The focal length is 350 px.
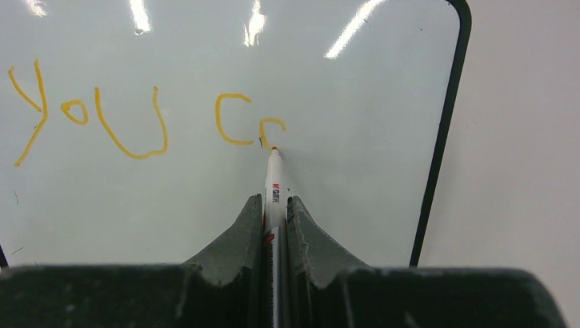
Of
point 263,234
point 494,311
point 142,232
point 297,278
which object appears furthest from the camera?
point 142,232

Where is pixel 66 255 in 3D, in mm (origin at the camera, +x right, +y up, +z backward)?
(-155, -64, -235)

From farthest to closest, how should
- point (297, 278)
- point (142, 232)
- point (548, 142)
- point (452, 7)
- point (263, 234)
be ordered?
point (548, 142) > point (142, 232) > point (452, 7) > point (263, 234) > point (297, 278)

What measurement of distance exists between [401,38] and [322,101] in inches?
2.03

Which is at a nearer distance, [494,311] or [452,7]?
[494,311]

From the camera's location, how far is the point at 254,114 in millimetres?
196

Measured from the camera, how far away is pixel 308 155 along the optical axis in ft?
0.669

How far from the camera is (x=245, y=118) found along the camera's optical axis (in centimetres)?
19.7

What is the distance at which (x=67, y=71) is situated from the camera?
185 mm

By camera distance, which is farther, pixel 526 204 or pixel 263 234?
pixel 526 204

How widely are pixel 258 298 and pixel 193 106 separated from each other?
0.133 metres

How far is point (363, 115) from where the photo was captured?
19.5 cm

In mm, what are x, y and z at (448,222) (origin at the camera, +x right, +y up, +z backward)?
(144, -53, -317)

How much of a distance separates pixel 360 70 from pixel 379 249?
0.372ft

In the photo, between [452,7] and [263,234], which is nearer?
[263,234]

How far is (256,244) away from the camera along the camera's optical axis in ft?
0.309

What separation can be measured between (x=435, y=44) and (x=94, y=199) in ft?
0.729

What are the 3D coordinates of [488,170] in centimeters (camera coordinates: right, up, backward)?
(19.5, -0.7, -34.4)

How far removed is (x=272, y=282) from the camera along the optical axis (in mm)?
98

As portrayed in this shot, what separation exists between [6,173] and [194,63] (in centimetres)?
14.0

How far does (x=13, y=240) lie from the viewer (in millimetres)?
232

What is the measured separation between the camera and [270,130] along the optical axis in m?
0.199

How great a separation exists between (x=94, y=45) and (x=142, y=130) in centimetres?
5.2
